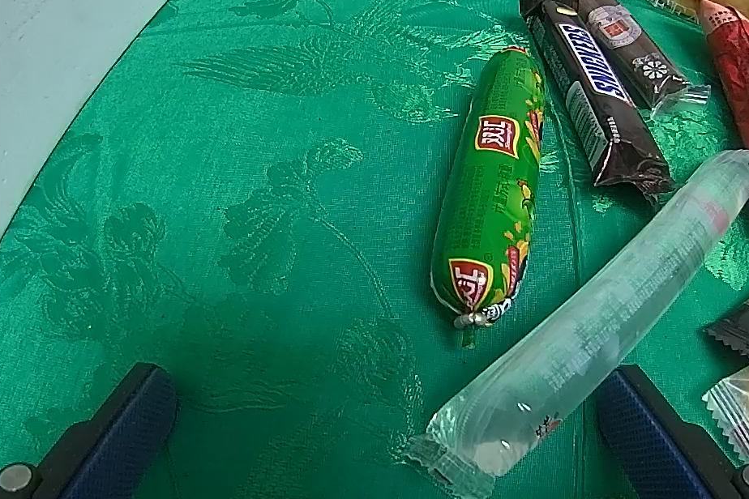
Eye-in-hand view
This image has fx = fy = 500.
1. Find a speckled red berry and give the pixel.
No speckled red berry visible.
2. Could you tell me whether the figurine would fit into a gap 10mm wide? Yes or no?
Not found.
